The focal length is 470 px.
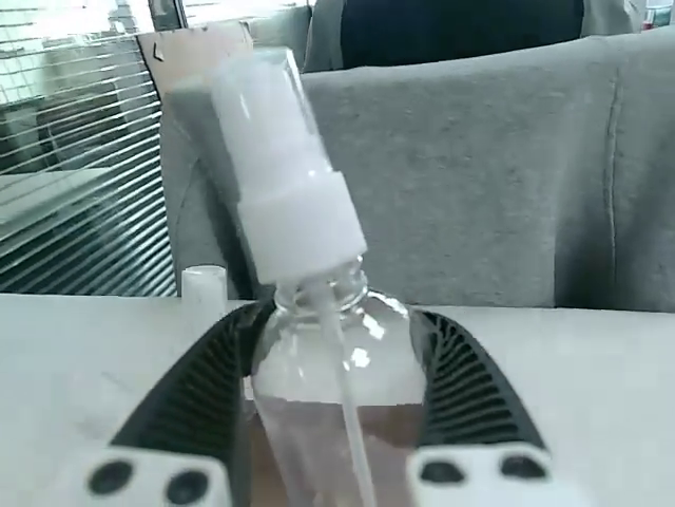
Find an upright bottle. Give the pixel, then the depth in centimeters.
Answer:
(315,370), 10.9 centimeters

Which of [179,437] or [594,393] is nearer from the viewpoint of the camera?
[179,437]

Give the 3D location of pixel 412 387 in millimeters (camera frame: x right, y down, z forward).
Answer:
(15, 31, 110)

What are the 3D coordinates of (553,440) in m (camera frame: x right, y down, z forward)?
(0.124, 0.113, 0.288)

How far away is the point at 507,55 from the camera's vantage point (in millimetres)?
346

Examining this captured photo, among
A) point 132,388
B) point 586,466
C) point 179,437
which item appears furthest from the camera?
point 132,388

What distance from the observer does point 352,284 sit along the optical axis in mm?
110

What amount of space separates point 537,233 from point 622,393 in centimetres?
13.0

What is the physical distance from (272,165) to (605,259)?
0.38 m

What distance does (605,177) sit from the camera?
370mm

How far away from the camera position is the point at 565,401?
1.031ft

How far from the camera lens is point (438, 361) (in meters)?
0.11

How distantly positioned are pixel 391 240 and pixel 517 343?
131 mm

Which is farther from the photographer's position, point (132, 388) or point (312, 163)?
point (132, 388)

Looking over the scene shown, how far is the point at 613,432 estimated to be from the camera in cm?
28.8

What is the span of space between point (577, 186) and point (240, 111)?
1.130 ft

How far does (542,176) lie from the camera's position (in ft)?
1.19

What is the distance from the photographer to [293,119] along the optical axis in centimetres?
10.1
